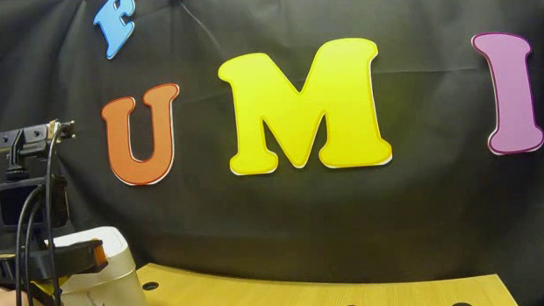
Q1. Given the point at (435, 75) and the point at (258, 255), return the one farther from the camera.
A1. point at (258, 255)

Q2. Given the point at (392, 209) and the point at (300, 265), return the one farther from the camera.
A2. point at (300, 265)

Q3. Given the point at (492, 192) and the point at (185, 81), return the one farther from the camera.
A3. point at (185, 81)

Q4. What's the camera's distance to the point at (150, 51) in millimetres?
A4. 715

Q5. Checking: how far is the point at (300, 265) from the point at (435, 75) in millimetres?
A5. 587

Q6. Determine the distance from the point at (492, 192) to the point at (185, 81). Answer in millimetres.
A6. 783

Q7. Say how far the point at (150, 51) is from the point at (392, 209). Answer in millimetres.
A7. 789

